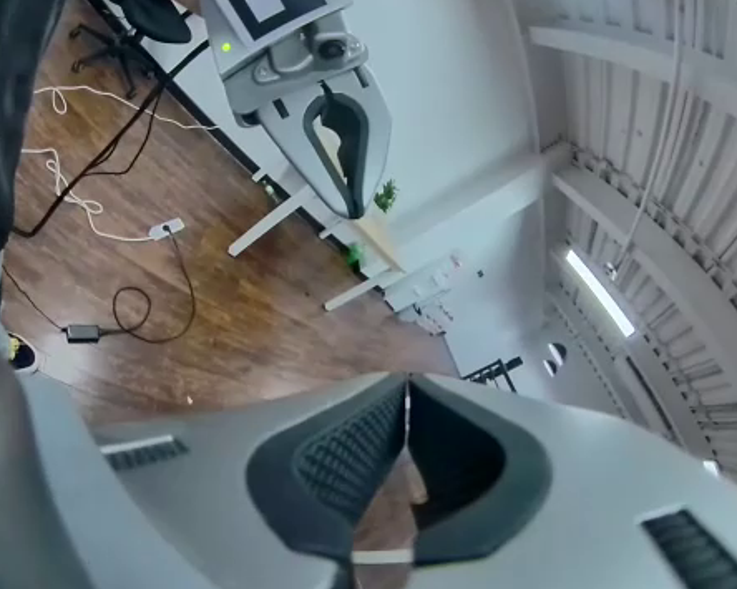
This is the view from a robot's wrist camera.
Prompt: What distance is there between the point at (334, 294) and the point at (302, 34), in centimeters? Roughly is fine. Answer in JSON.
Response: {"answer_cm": 232}

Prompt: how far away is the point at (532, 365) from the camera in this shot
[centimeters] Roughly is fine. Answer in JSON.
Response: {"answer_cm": 571}

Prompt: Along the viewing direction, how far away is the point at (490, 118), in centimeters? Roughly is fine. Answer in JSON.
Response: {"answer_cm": 186}

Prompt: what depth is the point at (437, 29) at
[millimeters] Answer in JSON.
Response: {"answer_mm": 1201}

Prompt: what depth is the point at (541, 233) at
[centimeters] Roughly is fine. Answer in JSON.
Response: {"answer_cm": 327}

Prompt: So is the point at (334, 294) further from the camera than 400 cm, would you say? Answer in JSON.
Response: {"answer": false}

